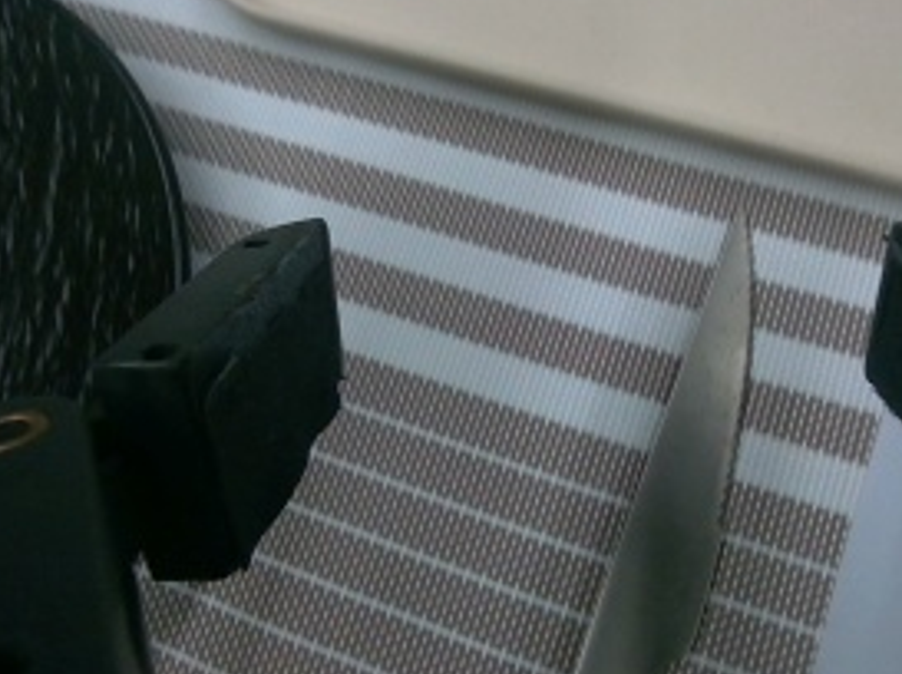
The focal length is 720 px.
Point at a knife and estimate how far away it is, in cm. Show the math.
Location: (655, 596)
Endpoints: (654, 449), (729, 475)
Size in pixels = √((729 - 654)² + (475 - 449)²) = 79 px
Actual size ≈ 1.7 cm
Distance from the camera = focal length · actual size / size in pixels = 720 · 1.7 / 79 = 15.5 cm
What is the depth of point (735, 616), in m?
0.153
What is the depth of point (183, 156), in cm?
18.9
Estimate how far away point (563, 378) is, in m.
0.167
